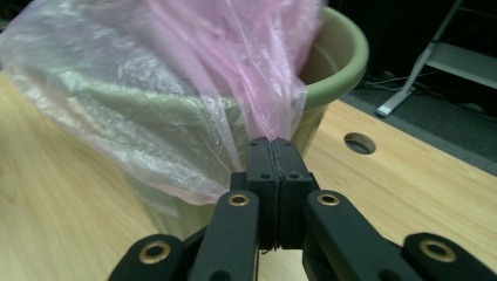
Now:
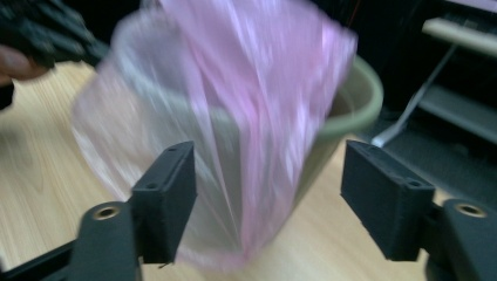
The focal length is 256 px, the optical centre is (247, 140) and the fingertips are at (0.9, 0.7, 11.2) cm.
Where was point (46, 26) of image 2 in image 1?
out of view
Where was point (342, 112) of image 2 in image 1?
[326, 76]
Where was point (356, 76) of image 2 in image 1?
[338, 32]
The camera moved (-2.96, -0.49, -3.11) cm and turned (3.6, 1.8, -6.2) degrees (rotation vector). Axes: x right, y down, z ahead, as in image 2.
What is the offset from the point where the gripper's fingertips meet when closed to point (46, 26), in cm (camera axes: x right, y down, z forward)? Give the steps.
Same point in image 1: out of view, so can't triangulate
Estimated depth ~ 24.3 cm
Right of the camera ~ -19.4 cm
Down from the camera ~ -11.0 cm
From the fingertips = (right, down, depth) - fingertips = (-19.4, -11.0, 24.3) - (0.9, 0.7, 11.2) = (-20.3, -11.7, 13.1) cm
Between the fingers? no
